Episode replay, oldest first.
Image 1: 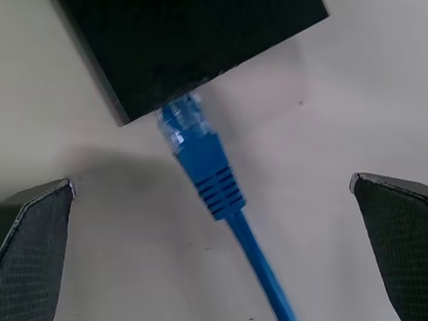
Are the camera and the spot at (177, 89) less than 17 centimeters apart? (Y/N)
Y
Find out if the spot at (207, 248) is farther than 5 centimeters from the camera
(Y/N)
Y
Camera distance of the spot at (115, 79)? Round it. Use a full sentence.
Measured from the camera, the spot at (115, 79) is 9 centimeters away.
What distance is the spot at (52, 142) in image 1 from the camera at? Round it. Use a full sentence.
The estimated depth of the spot at (52, 142) in image 1 from the camera is 10 centimeters.
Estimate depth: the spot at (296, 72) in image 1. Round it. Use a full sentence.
Looking through the camera, the spot at (296, 72) in image 1 is about 12 centimeters away.
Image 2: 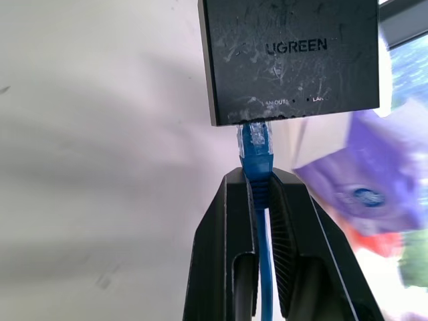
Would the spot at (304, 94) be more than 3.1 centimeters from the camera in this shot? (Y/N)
Y
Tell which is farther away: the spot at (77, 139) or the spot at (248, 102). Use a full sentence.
Of the spot at (77, 139) and the spot at (248, 102), the camera is farther from the spot at (77, 139).
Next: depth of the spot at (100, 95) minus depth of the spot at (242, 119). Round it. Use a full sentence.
The range offset of the spot at (100, 95) beyond the spot at (242, 119) is 6 centimeters.
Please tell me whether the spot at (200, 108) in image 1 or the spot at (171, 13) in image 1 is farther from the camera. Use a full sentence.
Out of the spot at (200, 108) in image 1 and the spot at (171, 13) in image 1, the one further from the camera is the spot at (200, 108) in image 1.
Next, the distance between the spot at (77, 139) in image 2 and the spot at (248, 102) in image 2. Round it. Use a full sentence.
The real-world distance between the spot at (77, 139) in image 2 and the spot at (248, 102) in image 2 is approximately 8 centimeters.
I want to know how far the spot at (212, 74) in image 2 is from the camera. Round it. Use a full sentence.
The distance from the camera to the spot at (212, 74) in image 2 is 7 centimeters.
